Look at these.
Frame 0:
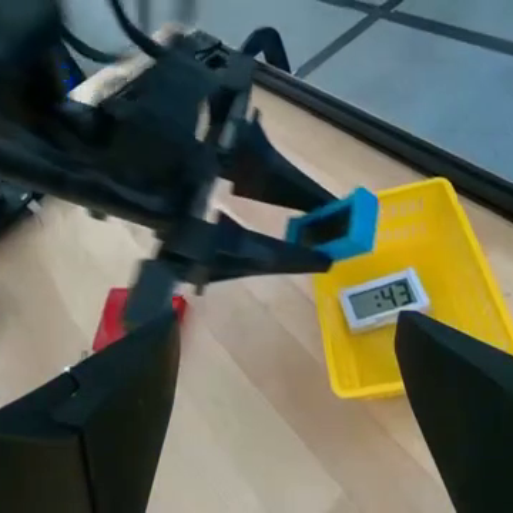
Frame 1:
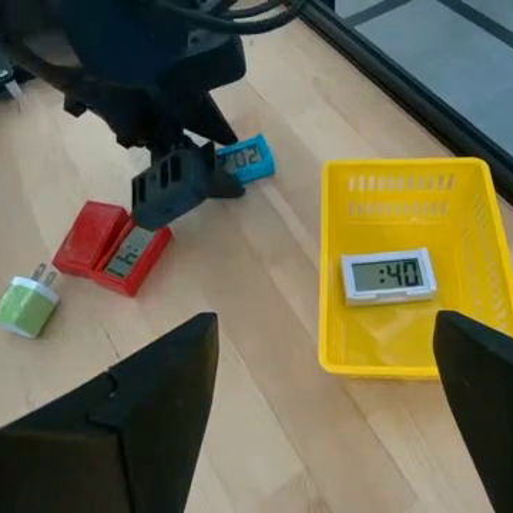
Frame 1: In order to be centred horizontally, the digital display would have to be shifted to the left.
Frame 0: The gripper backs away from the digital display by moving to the left.
